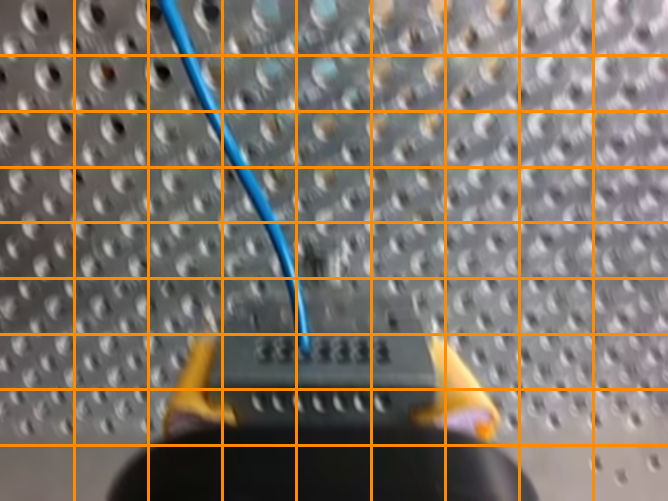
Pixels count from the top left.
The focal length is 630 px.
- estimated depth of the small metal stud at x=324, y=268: 26.0 centimetres.
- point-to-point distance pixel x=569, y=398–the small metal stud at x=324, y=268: 14.1 centimetres.
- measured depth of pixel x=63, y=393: 30.0 centimetres.
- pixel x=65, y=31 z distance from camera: 22.1 centimetres.
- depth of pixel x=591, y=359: 29.5 centimetres.
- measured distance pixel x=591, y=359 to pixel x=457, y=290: 7.6 centimetres.
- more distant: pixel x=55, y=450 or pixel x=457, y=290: Pixel x=55, y=450.
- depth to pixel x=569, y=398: 30.6 centimetres.
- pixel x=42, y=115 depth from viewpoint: 23.5 centimetres.
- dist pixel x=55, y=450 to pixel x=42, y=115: 17.7 centimetres.
